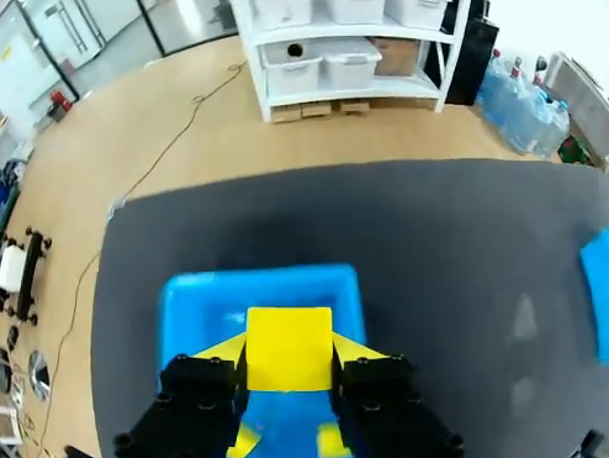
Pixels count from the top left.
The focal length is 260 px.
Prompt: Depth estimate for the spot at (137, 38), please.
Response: 1.904m.

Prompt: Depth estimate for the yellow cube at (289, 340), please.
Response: 0.110m.

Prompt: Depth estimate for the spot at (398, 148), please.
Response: 1.289m.

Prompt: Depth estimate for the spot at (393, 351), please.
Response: 0.240m.

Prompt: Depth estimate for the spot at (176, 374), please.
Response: 0.079m.

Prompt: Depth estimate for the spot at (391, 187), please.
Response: 0.326m.

